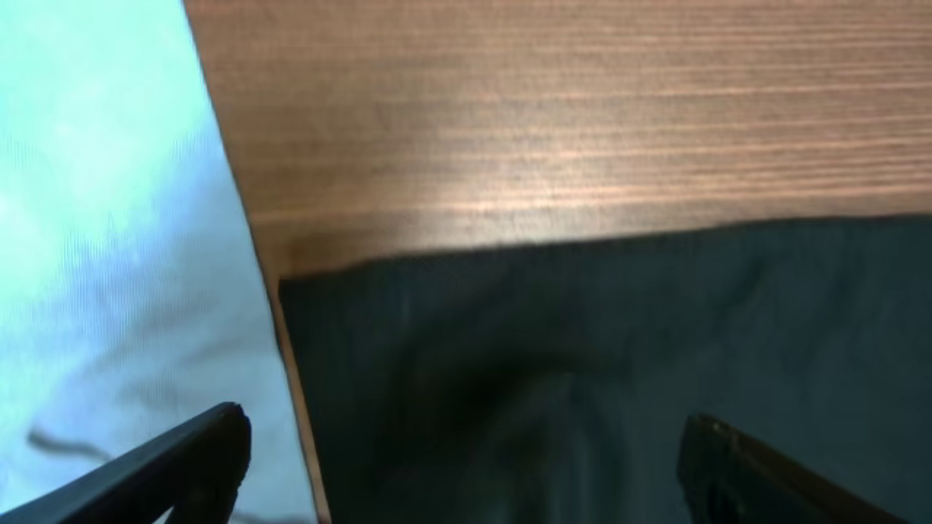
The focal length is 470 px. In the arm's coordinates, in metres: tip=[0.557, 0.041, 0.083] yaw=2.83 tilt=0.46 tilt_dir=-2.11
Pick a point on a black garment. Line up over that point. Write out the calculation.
Black garment: at (510, 368)
Spot straight below the gripper: (440, 348)
Gap right in the image: about 0.027 m
Gap up in the image: about -0.008 m
Image right, in the arm's axes = (cos(yaw), sin(yaw)) = (cos(2.83), sin(2.83)) = (-0.952, 0.307)
Image up, in the arm's axes = (-sin(yaw), cos(yaw)) = (-0.307, -0.952)
Move = gap right * image right + gap up * image up = 0.027 * (-0.952, 0.307) + (-0.008) * (-0.307, -0.952) = (-0.023, 0.016) m
Target = tip + move = (0.557, 0.041) + (-0.023, 0.016) = (0.534, 0.057) m
Length of the move = sqrt((-0.023)^2 + 0.016^2) = 0.028 m
Already lined up (within 0.02 m)? 0.028 >= 0.02, so no
